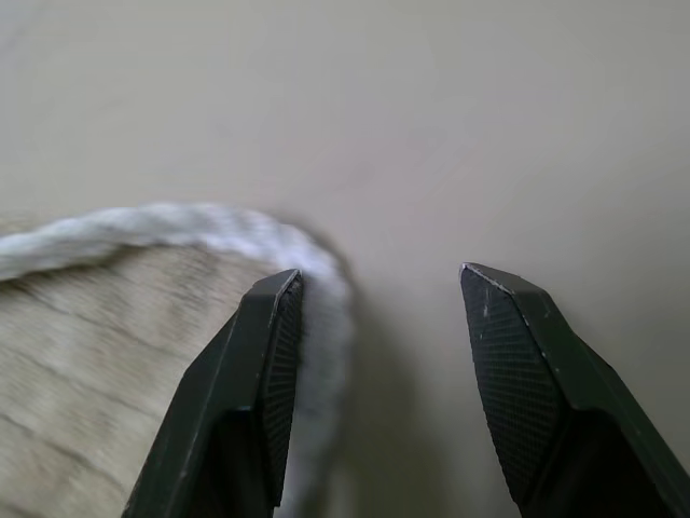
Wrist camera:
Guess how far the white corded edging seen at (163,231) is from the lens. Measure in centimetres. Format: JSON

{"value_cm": 10.5}

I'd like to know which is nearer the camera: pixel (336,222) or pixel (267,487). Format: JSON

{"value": "pixel (267,487)"}

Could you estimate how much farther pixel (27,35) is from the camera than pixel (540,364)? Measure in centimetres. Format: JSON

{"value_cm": 9.5}

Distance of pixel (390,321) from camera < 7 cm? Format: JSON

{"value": false}

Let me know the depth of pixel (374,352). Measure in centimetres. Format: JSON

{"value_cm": 9.4}

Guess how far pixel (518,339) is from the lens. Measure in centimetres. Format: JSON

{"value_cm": 7.2}

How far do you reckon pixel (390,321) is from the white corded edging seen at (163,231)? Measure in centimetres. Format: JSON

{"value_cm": 5.9}

